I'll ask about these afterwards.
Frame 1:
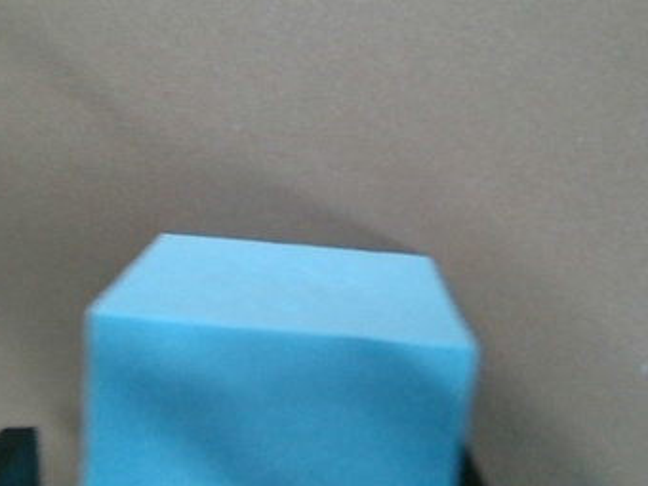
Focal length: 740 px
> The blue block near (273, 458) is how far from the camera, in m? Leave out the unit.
0.117
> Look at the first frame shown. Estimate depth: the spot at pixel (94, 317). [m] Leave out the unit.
0.113
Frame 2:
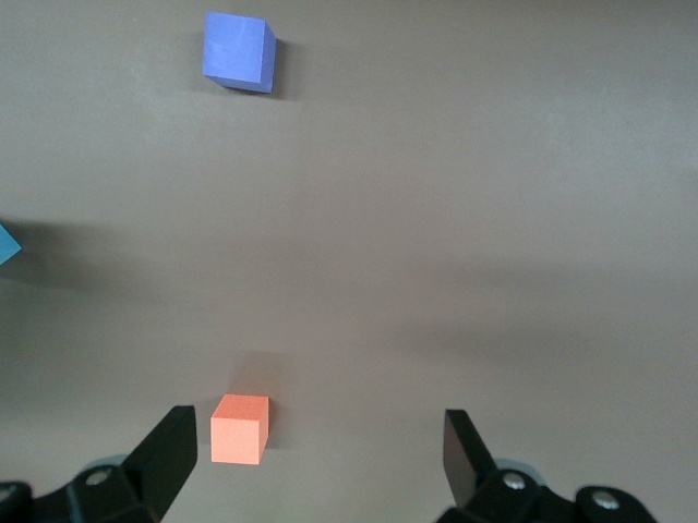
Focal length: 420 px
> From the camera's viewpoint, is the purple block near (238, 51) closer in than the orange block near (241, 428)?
yes
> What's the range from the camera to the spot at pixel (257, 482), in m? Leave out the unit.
0.606
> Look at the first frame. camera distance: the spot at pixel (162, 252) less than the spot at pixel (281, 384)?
no
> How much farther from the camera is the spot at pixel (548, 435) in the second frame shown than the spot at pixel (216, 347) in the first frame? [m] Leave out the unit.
0.475
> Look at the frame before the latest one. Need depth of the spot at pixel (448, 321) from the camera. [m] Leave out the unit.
0.129
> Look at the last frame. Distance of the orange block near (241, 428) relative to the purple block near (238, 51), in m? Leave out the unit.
0.432
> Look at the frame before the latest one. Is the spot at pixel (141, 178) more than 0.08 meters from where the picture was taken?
yes
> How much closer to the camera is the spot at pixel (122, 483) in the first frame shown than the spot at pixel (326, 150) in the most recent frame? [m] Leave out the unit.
0.387
